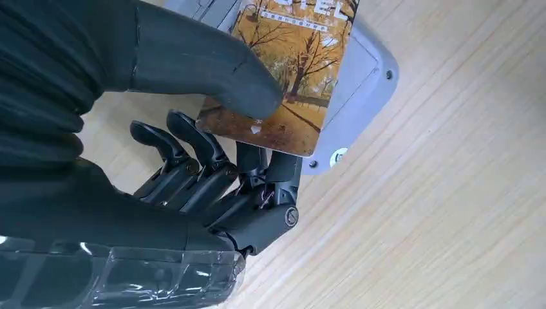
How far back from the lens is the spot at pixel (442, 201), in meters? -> 0.202 meters.
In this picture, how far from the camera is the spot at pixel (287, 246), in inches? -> 7.6 inches.
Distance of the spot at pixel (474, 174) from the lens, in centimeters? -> 20.0 centimeters.
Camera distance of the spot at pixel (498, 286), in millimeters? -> 236 millimeters.
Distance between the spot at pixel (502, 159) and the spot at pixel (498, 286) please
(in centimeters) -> 11.8 centimeters.
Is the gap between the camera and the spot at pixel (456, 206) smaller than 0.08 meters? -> No.
